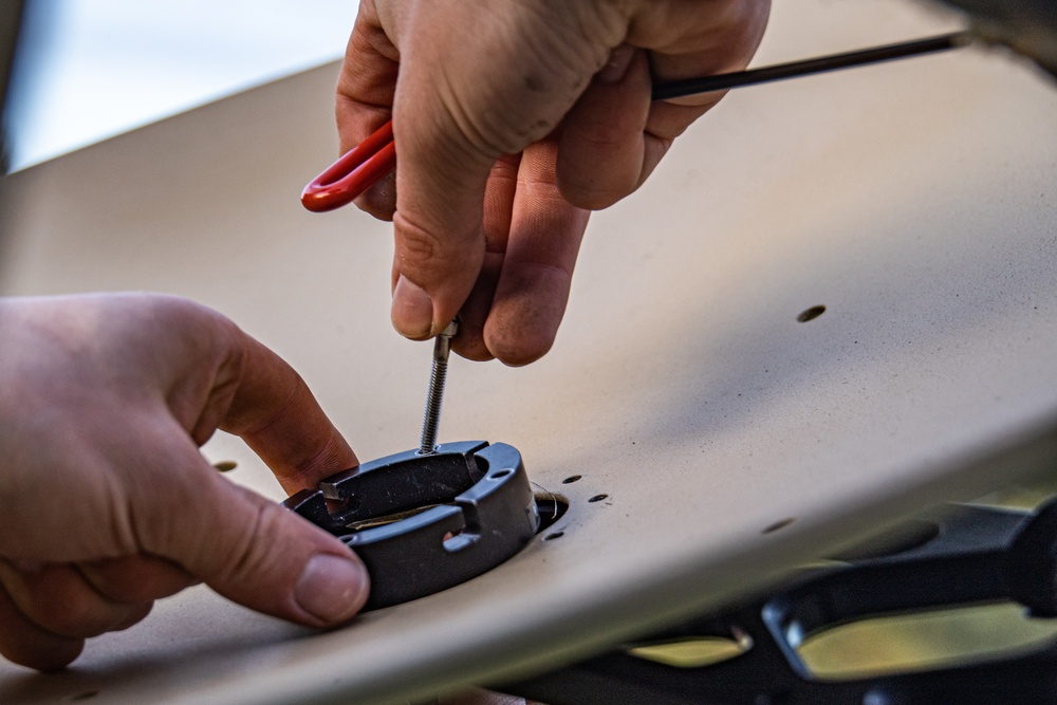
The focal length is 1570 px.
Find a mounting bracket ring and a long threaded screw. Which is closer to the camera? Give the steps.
Mounting bracket ring: pixel (426, 515), depth ≈ 41.8 cm
Long threaded screw: pixel (437, 388), depth ≈ 48.4 cm
Compare the depths: 41.8 < 48.4
Closer to the camera: mounting bracket ring
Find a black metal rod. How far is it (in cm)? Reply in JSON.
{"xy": [809, 67], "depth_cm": 40.7}
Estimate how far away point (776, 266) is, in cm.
49.2
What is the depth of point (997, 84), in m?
0.50
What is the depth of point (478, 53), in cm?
41.9
